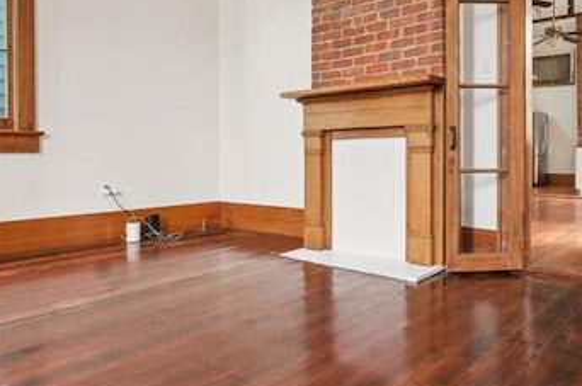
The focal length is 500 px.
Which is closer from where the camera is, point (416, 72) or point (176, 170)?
point (416, 72)

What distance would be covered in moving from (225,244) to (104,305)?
1543 millimetres

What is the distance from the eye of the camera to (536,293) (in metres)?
2.45

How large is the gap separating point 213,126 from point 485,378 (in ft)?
12.2

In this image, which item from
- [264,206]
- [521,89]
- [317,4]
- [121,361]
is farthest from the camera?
[264,206]

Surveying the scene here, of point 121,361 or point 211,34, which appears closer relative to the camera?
point 121,361

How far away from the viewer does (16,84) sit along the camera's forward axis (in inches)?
146

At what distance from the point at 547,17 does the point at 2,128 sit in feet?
30.0

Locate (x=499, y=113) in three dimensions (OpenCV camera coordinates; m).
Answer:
(1.31, -0.50, 2.95)

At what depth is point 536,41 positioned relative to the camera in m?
9.33

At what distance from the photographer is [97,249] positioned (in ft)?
13.0

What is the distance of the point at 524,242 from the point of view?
9.34 feet

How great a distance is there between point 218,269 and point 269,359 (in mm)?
1421

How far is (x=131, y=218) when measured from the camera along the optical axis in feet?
14.0

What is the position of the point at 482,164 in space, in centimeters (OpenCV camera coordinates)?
(123, -19, 303)

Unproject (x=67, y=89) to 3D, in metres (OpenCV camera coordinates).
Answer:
(-1.62, -0.78, 3.94)

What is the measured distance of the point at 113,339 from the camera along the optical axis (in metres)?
2.09

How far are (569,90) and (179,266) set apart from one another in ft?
32.2

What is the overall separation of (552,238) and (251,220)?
2.58 metres

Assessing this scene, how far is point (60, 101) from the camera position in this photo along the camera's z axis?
3920mm

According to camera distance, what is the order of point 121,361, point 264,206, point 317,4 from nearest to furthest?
point 121,361, point 317,4, point 264,206

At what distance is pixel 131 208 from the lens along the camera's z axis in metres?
4.31
